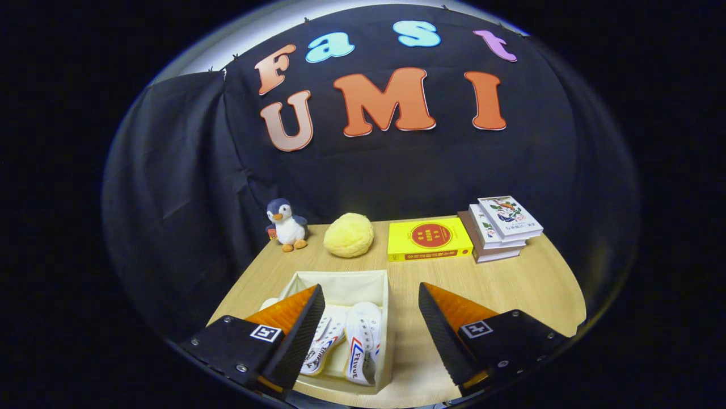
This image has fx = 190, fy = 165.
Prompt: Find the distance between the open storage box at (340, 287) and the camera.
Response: About 0.344 metres.

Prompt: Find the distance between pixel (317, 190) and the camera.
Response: About 0.871 metres.

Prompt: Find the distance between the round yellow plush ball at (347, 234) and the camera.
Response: About 0.546 metres.

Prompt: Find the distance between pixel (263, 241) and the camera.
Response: About 1.006 metres.

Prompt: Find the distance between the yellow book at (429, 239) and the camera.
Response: About 0.548 metres.

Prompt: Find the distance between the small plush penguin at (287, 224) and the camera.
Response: About 0.652 metres.

